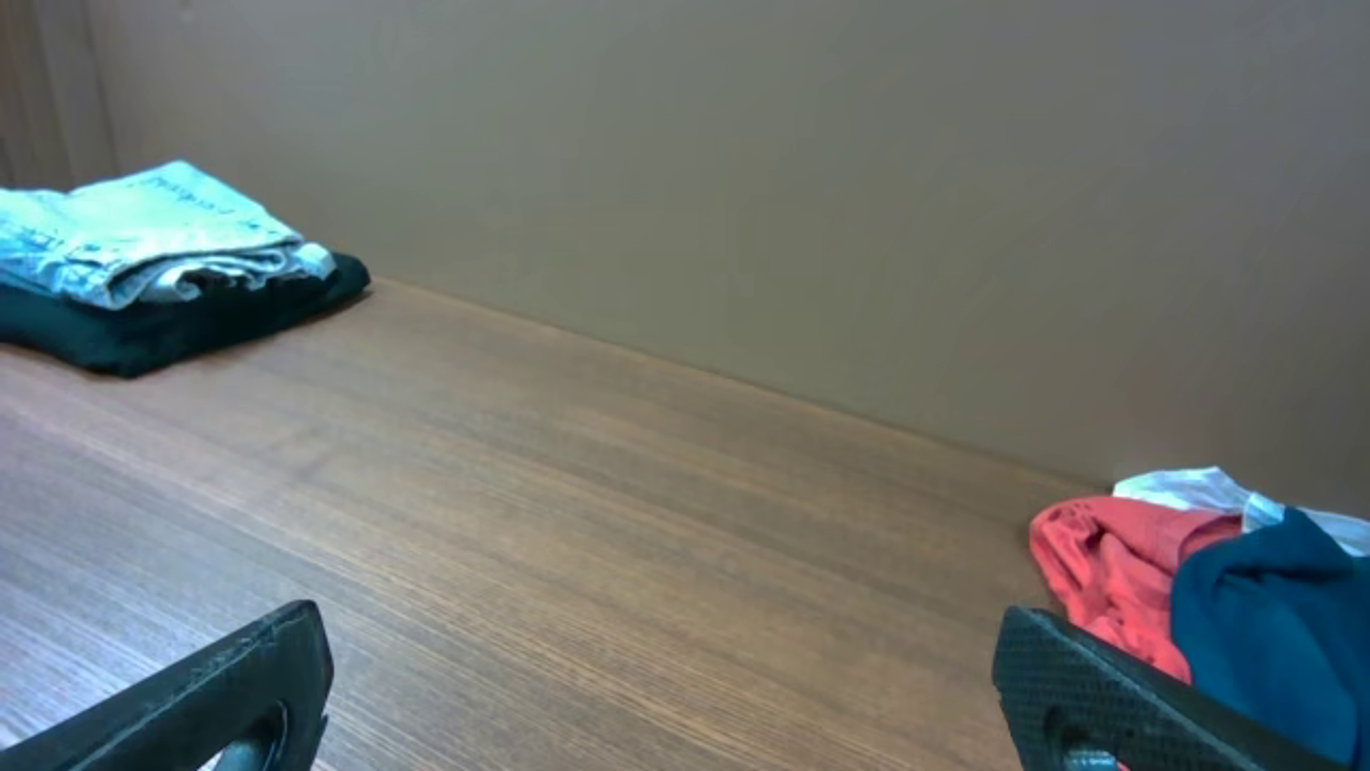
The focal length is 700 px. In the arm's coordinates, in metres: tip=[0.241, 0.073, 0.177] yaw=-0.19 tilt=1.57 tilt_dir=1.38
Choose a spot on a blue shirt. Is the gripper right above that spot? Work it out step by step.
Blue shirt: at (1285, 611)
Spot straight below the gripper: below the picture
Error right in the picture ≈ 0.361 m
Error up in the picture ≈ 0.224 m
Picture right, in the arm's axes = (cos(yaw), sin(yaw)) = (cos(-0.19), sin(-0.19)) = (0.982, -0.189)
Picture up, in the arm's axes = (-sin(yaw), cos(yaw)) = (0.189, 0.982)
Move = error right × picture right + error up × picture up = 0.361 × (0.982, -0.189) + 0.224 × (0.189, 0.982) = (0.397, 0.152) m
New position = tip + move = (0.241, 0.073) + (0.397, 0.152) = (0.638, 0.225) m
Distance to move = √(0.397² + 0.152²) = 0.425 m
Lined up (within 0.02 m)? 0.425 ≥ 0.02, so no
